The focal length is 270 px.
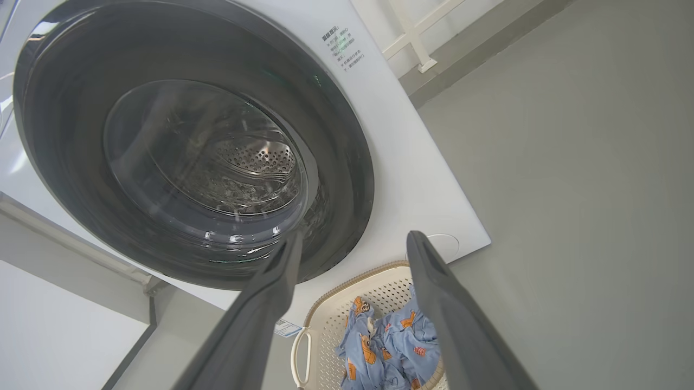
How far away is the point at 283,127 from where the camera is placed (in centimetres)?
33.3

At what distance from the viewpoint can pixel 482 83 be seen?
913 millimetres

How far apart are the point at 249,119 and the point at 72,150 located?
0.763 feet

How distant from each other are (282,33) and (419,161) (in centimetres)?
24.7

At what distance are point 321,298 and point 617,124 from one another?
71.5cm

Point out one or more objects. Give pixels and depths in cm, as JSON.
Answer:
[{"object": "basket", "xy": [347, 287], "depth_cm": 53.7}, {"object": "door", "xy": [65, 163], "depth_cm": 34.1}]

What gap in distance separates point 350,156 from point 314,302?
403mm

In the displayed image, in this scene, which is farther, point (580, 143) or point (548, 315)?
point (580, 143)

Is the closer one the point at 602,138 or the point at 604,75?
the point at 602,138

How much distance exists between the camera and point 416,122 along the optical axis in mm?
357

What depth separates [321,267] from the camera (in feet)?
1.53

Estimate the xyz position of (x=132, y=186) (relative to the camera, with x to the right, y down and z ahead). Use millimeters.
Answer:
(-334, -16, 406)

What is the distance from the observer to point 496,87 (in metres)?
0.85

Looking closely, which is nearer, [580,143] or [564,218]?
[564,218]

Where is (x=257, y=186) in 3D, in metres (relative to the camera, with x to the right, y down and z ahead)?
(-0.153, -0.018, 0.463)

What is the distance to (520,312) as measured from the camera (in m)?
0.43

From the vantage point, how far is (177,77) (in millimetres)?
293

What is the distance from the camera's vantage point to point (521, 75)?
0.81m
